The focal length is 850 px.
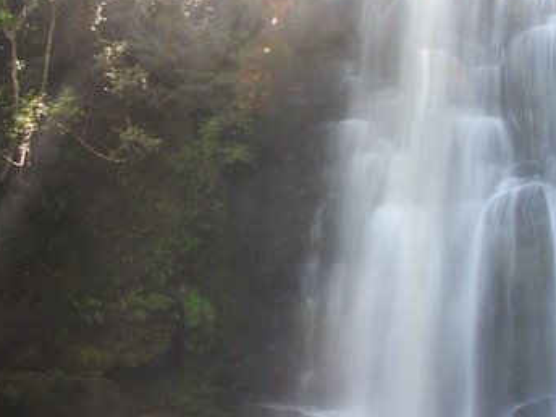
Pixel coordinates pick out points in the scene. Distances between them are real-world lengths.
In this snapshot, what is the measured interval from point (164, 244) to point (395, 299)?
13.6 ft

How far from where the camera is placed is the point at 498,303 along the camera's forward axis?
47.2ft

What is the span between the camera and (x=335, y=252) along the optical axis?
1602cm

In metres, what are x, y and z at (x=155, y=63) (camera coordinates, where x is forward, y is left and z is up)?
(14.85, 2.15, 2.55)

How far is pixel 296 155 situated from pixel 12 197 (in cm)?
606

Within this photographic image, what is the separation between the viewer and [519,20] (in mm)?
18604

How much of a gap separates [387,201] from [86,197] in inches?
223

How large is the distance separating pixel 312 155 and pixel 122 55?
15.6 ft

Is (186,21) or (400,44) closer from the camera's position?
(186,21)

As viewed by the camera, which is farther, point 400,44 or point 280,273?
point 400,44

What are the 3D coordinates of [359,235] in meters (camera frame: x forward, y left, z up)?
(16.09, -1.51, -0.49)

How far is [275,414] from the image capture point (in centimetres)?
1367

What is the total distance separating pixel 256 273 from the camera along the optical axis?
51.9 feet

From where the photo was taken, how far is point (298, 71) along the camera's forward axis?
716 inches

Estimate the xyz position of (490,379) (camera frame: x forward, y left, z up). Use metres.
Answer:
(14.09, -3.41, -2.74)

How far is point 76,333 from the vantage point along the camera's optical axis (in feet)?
43.7

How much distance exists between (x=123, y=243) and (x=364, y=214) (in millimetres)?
4732

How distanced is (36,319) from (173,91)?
4546 millimetres

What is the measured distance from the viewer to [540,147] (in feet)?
53.1

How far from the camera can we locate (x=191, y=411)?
13383 mm

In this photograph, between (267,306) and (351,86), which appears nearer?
(267,306)
